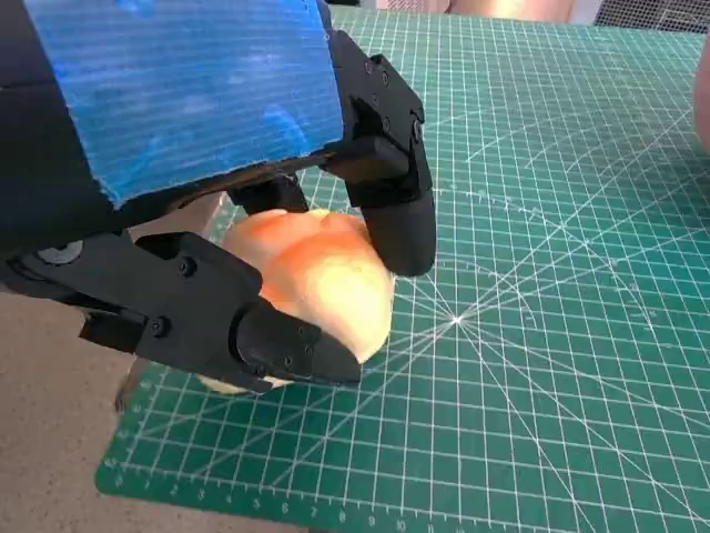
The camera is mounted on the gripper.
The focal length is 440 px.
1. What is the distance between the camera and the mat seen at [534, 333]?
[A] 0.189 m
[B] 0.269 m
A
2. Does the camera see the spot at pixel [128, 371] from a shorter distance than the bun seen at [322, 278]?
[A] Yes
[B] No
B
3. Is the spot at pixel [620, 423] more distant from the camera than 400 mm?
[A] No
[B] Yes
A
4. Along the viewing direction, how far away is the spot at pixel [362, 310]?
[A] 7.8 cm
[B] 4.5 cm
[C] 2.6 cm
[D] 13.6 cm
D
